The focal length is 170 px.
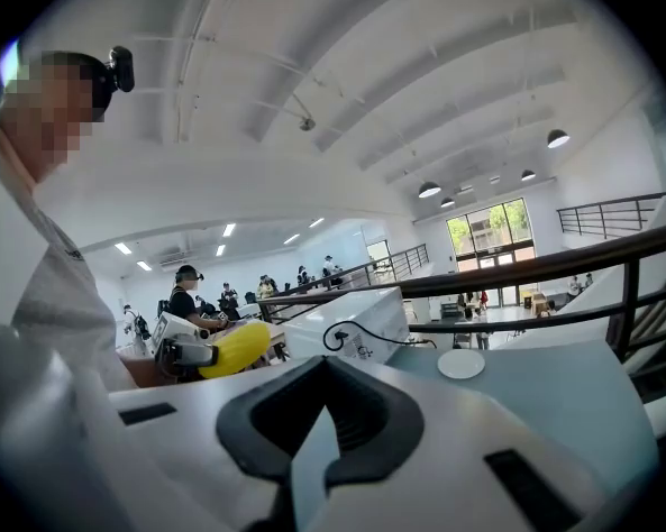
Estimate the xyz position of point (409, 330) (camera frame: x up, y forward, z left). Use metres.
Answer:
(-0.303, 0.734, -0.361)

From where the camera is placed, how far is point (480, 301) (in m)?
5.43

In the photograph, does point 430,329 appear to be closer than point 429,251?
Yes

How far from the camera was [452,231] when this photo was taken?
6095 millimetres

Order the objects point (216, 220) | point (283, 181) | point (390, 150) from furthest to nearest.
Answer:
point (390, 150), point (283, 181), point (216, 220)

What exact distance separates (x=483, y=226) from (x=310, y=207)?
6.66 metres

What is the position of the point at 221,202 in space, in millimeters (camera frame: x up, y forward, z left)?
(825, 1876, 1425)

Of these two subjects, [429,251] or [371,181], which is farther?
[429,251]

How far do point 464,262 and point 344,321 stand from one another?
765.4cm

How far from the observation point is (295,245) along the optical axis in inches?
231.36

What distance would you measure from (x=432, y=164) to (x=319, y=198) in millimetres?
3868

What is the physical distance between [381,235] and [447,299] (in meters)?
4.21

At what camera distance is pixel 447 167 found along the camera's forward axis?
4432mm

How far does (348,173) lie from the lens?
12.223 ft

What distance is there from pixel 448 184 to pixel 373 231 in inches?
135.81

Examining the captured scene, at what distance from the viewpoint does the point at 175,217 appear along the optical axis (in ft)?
4.90

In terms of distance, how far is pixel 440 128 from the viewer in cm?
282.4

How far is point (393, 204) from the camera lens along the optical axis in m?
4.89

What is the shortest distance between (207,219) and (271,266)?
12.774 feet

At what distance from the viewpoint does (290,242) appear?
5800 mm

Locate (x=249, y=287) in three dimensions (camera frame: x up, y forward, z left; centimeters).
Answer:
(-74.1, 537.7, 282.0)

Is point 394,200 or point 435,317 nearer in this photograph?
point 394,200

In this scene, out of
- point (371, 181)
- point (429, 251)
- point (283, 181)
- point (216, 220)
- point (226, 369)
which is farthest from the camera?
point (429, 251)
